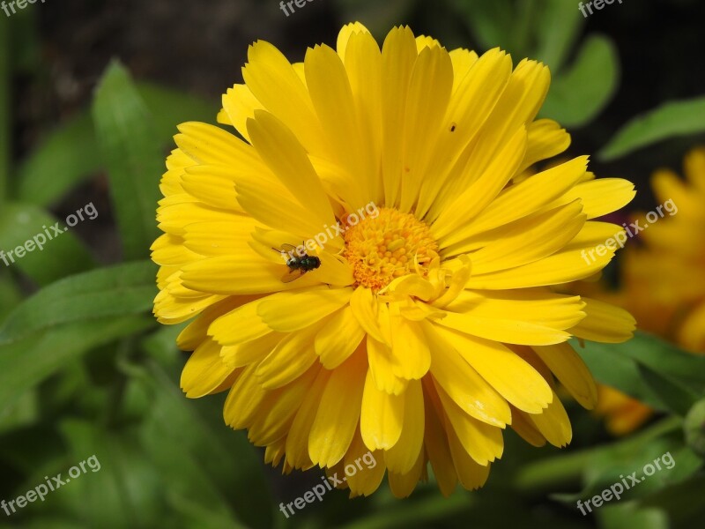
The yellow petal at x=396, y=105 and the green fly at x=296, y=262 are 1.0in apart.
The flower center at x=388, y=248 is roughly 0.5in across.
The camera sees the yellow petal at x=396, y=105 at a depth of 5.7in.
